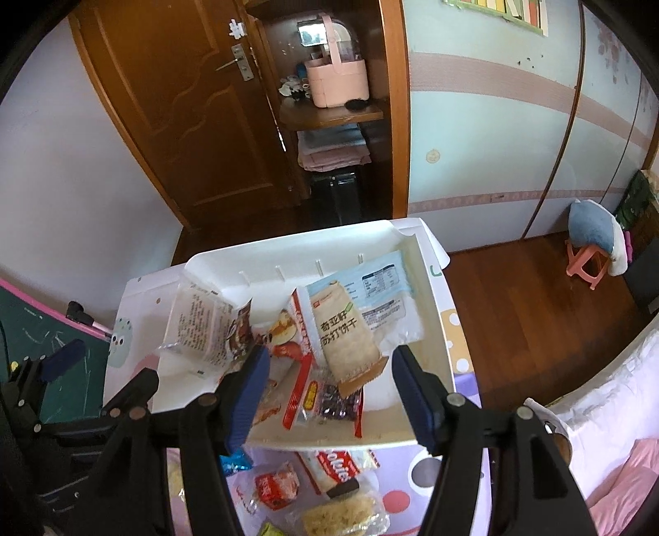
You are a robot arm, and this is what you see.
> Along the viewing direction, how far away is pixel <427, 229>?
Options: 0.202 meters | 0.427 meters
0.427 meters
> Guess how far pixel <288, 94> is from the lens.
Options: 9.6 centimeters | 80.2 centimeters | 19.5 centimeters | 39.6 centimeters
80.2 centimeters
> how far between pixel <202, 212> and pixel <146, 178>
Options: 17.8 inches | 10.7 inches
17.8 inches
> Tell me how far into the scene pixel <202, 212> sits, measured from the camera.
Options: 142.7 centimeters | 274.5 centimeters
142.7 centimeters
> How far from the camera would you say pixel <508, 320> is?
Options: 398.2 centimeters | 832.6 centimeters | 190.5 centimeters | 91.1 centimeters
91.1 centimeters
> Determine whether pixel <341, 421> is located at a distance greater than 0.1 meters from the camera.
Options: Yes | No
Yes
